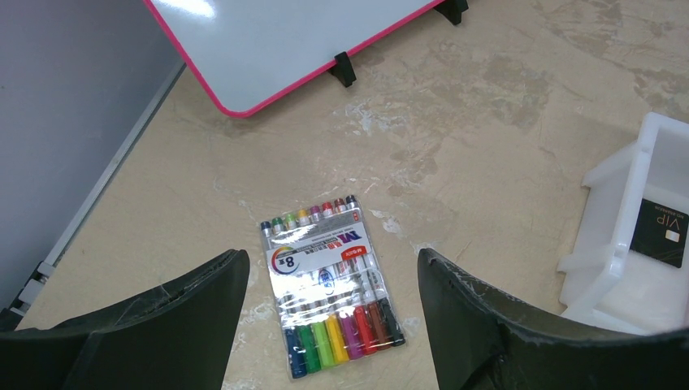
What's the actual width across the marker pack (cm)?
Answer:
9.5
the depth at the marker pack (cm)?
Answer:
30.0
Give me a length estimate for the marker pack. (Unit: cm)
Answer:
14.0
